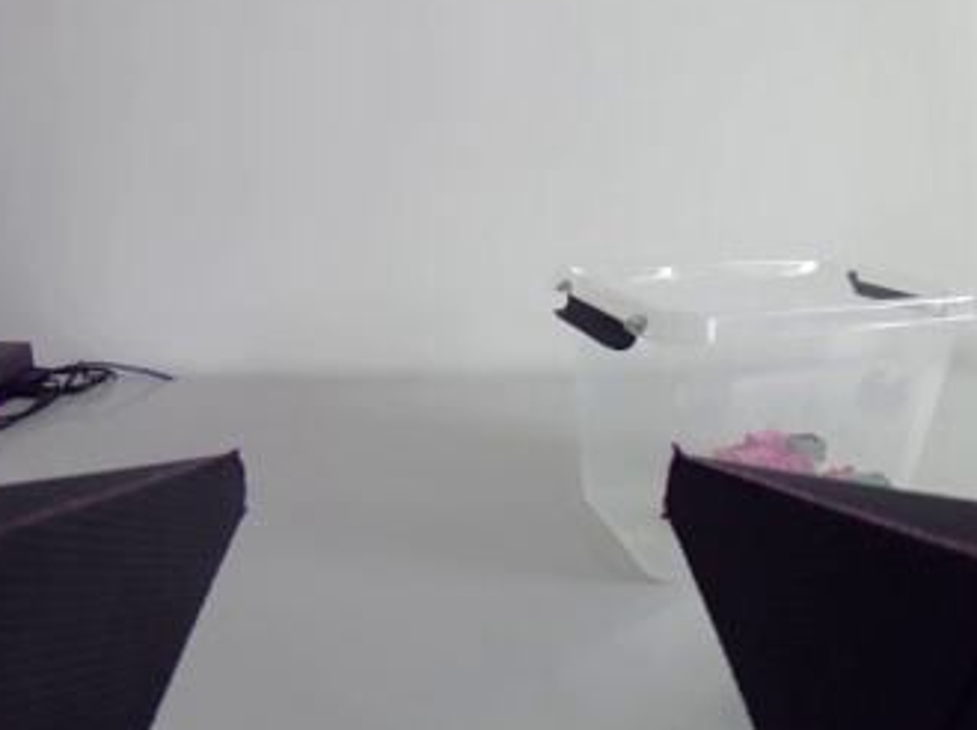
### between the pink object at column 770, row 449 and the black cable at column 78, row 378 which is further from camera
The black cable is further.

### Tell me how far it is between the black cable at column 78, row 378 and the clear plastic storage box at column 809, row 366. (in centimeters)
Estimated: 79.5 cm.

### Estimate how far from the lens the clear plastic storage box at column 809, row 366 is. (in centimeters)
The camera is 35.3 cm from the clear plastic storage box at column 809, row 366.

